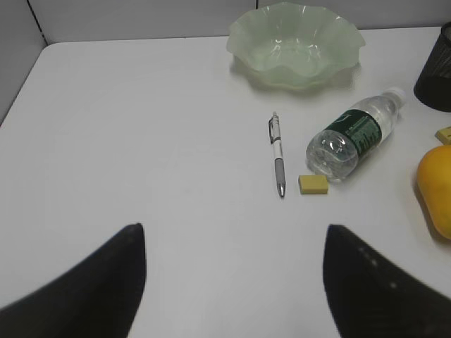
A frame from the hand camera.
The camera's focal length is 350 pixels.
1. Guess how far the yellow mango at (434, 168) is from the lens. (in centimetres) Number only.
38.5
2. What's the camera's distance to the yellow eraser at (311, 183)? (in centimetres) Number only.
41.3
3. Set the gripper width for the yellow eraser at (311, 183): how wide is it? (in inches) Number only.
0.9
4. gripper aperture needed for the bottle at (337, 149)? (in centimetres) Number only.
5.5
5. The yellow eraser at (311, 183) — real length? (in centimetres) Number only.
3.3
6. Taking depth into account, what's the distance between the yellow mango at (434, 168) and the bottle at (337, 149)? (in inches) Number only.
4.1
